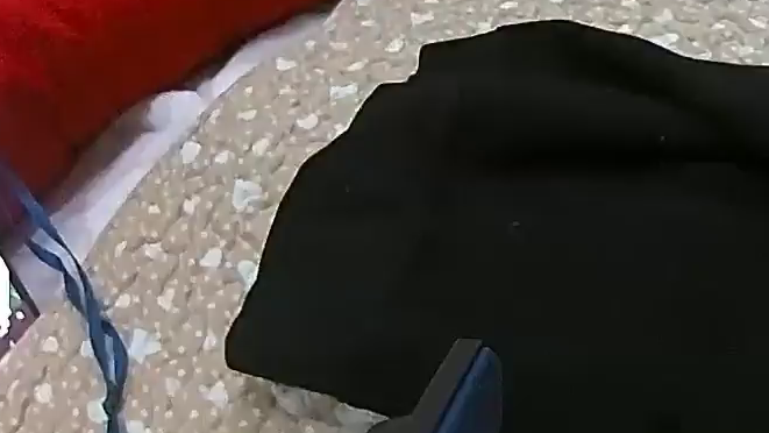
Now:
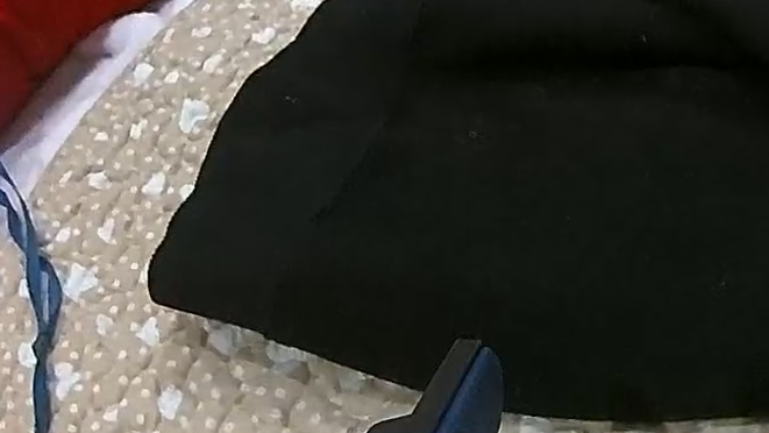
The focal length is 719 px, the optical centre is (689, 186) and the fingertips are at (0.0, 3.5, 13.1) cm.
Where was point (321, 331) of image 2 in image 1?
[384, 395]
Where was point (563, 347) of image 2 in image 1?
[605, 408]
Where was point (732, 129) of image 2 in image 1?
[740, 217]
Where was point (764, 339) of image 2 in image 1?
out of view
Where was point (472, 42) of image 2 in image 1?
[506, 139]
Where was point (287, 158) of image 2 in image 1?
[345, 244]
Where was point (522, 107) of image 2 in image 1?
[555, 199]
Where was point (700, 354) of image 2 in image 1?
[721, 412]
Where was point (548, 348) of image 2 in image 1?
[592, 409]
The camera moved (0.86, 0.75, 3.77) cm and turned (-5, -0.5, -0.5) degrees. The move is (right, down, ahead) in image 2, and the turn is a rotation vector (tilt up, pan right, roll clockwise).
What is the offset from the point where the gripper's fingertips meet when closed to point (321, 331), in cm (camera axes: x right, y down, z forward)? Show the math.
In image 1: (384, 395)
Lens distortion: too large to triangulate
Depth by eye: about 18.1 cm
Right of the camera: about -10.4 cm
Down from the camera: about 4.1 cm
From the fingertips = (right, down, depth) - fingertips = (-10.4, 4.1, 18.1) - (0.0, 3.5, 13.1) = (-10.4, 0.6, 5.0) cm
Would closing now pinch that exact spot? no
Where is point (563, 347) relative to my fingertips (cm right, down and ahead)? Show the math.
In image 1: (605, 408)
Lens distortion: small
Corrected for the turn = (605, 408) rotated by (5, 0.5, 0.5) degrees = (612, 340)
Shift in x = 612 - 563 = 49 px
Pixels from centre = 612 - 689 = -77 px
Depth = (focal length * move right - pixels from centre * move ahead) / shift = (719 * 0.86 - (-77) * 3.77) / 49 = (618.34 - (-290.29)) / 49 = 908.63 / 49 = 18.5 cm
Right of the camera: about -3.3 cm
Down from the camera: about 4.3 cm
From the fingertips = (right, down, depth) - fingertips = (-3.3, 4.3, 18.5) - (0.0, 3.5, 13.1) = (-3.3, 0.8, 5.4) cm
Would closing now pinch that exact spot? no
